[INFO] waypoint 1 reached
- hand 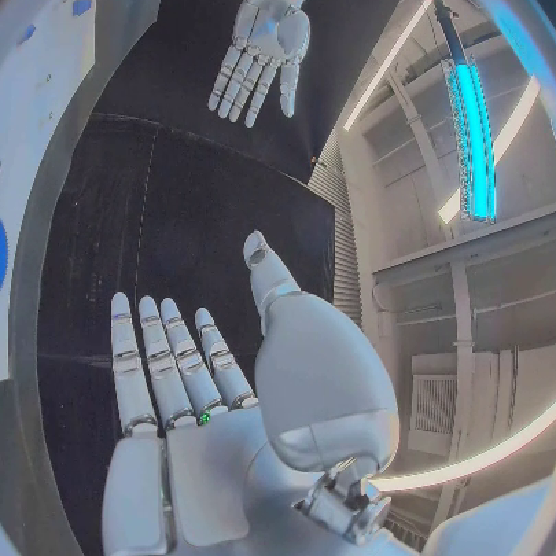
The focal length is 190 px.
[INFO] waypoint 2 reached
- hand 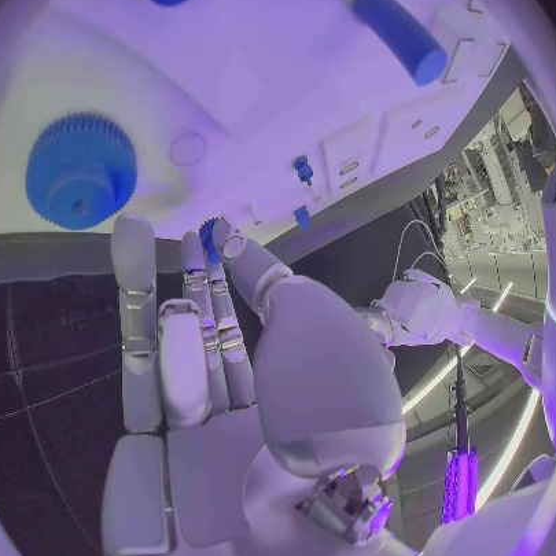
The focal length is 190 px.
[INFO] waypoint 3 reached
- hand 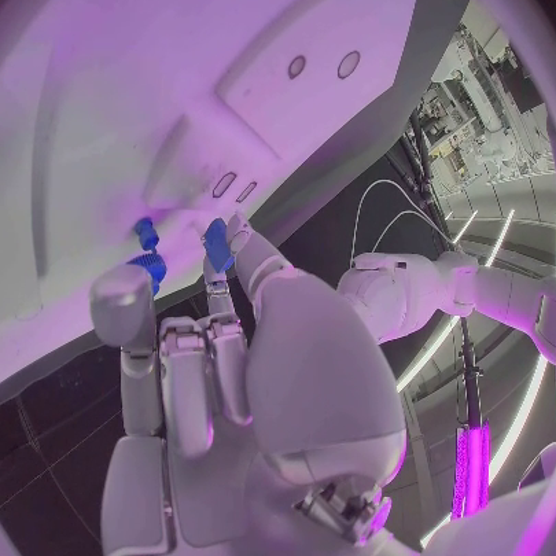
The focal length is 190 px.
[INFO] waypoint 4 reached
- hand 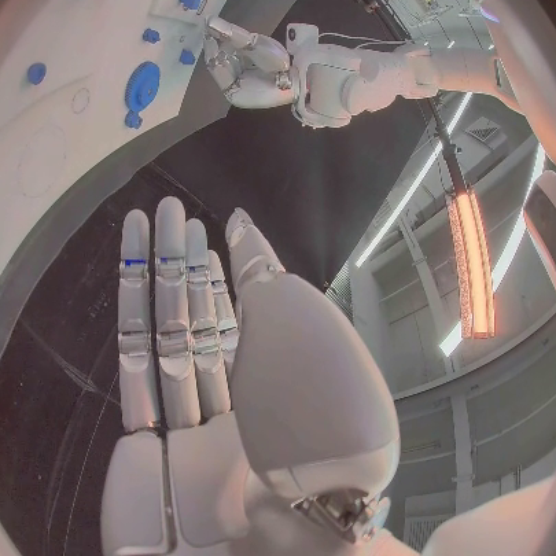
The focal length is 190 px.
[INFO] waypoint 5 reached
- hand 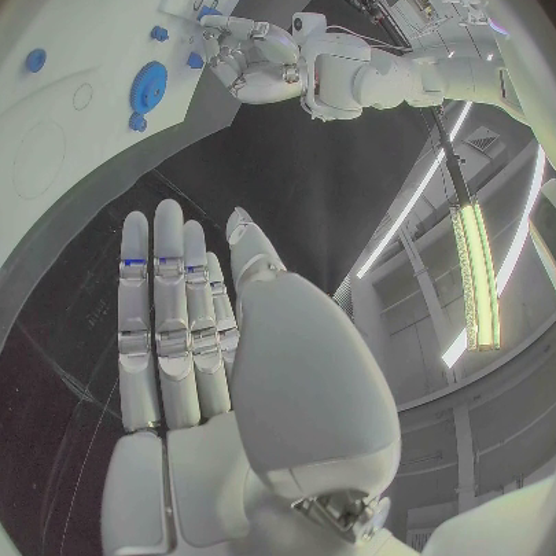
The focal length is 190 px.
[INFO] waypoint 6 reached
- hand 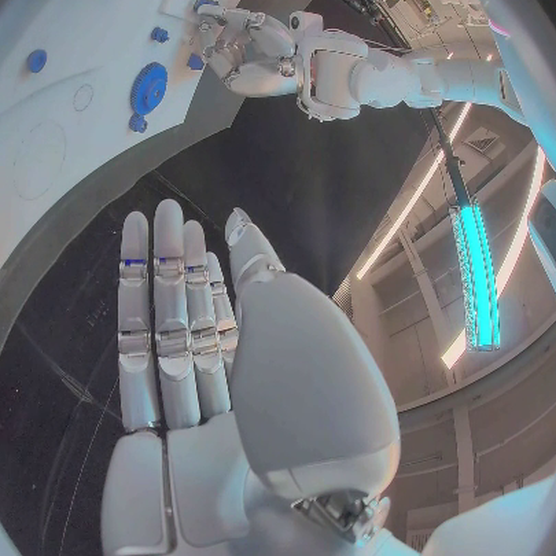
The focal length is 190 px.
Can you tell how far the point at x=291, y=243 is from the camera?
4.1 feet
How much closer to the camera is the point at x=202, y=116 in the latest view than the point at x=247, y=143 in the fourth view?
1.8 feet
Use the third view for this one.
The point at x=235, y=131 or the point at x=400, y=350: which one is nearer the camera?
the point at x=235, y=131
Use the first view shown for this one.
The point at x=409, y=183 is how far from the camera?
7.2 feet
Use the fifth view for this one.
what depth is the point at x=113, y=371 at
1.5 feet
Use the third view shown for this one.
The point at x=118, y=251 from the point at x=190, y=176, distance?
0.2 feet
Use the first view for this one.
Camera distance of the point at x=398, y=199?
7.6 feet
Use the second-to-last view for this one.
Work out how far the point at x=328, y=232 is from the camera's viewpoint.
4.1 feet
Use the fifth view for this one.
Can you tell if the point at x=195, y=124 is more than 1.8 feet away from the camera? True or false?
false
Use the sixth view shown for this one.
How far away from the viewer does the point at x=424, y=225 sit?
8.5 feet
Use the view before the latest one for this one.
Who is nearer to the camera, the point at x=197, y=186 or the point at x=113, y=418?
the point at x=113, y=418
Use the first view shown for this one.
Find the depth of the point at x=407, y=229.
7.2 feet
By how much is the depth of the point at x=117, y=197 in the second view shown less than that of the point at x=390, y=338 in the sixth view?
8.2 feet
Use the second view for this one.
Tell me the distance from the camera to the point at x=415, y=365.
3.6 feet
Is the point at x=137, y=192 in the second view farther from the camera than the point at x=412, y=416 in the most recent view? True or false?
false
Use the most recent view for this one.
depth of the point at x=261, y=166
3.2 feet
